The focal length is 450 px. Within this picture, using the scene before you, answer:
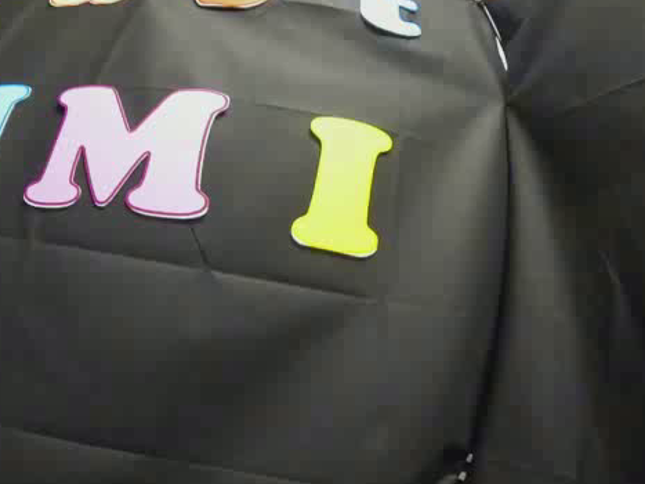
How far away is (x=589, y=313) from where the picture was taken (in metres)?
0.73

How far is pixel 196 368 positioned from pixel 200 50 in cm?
80.5

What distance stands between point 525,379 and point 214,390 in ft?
1.91

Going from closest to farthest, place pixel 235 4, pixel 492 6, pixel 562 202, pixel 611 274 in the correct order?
pixel 611 274 < pixel 562 202 < pixel 235 4 < pixel 492 6

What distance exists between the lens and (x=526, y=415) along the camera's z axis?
2.399 ft

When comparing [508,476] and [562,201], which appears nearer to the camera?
[508,476]

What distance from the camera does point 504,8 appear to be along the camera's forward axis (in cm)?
120.5

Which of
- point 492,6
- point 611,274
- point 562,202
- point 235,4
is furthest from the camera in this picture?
point 492,6

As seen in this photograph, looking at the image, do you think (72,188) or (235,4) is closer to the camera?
(72,188)

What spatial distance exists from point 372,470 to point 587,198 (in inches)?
29.41

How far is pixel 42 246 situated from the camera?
723mm

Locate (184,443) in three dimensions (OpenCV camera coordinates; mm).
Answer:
(-237, 386, 673)

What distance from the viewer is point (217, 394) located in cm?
71.6

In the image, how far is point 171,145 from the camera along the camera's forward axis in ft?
2.79

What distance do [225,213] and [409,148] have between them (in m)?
0.44

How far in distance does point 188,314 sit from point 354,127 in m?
0.56

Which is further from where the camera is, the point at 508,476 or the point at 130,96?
the point at 130,96

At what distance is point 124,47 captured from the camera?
2.995 ft

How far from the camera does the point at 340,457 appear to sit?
730mm

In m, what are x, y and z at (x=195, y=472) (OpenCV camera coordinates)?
(-0.219, 0.445, 0.658)

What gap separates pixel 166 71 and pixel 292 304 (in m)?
0.65

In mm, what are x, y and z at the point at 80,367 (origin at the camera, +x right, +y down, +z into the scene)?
(-418, 231, 672)

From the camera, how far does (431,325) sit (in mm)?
858
